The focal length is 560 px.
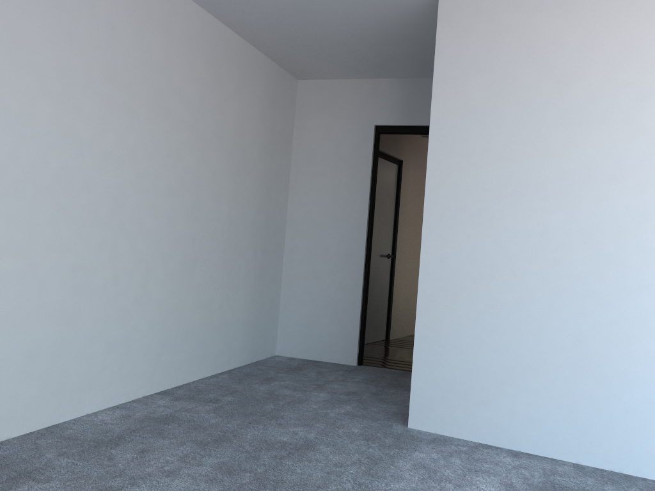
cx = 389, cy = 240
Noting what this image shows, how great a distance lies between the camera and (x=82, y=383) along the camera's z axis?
2.95 m

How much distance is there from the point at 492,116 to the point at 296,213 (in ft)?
8.10

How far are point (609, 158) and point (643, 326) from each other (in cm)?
84

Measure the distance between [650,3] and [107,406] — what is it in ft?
11.7

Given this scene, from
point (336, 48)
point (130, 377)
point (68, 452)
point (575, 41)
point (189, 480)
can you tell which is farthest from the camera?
point (336, 48)

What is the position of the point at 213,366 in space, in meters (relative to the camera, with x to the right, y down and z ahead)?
(-1.28, 0.92, 4.10)

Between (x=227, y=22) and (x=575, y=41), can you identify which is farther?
(x=227, y=22)

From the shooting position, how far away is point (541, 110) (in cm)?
297

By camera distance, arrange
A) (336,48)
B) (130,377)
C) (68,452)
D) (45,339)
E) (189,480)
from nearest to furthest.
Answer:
1. (189,480)
2. (68,452)
3. (45,339)
4. (130,377)
5. (336,48)

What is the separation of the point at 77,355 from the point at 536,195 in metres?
2.52

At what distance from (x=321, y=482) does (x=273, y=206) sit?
290 centimetres

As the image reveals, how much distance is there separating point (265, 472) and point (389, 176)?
14.3 ft

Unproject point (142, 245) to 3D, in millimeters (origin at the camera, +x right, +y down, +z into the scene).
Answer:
(-1453, 31, 3308)

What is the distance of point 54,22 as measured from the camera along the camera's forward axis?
264 cm

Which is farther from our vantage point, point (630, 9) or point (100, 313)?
point (100, 313)

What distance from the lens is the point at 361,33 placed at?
12.9 feet

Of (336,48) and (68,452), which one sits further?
(336,48)

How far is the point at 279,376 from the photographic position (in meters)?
4.22

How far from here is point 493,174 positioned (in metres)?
3.06

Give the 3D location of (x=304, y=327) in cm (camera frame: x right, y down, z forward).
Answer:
(-75, 78, 499)

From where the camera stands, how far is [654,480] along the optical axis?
8.66 feet

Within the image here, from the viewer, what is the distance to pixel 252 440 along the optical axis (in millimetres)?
2780

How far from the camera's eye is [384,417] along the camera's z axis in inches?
131
